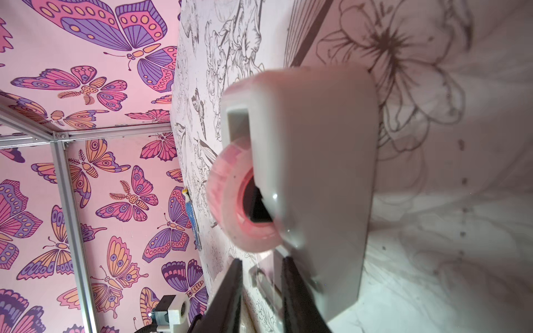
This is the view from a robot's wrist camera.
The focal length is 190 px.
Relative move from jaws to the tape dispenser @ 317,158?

right: 0.7 inches, up: 2.4 inches, back: 0.2 inches

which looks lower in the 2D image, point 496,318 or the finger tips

point 496,318

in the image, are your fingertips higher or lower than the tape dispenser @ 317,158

lower

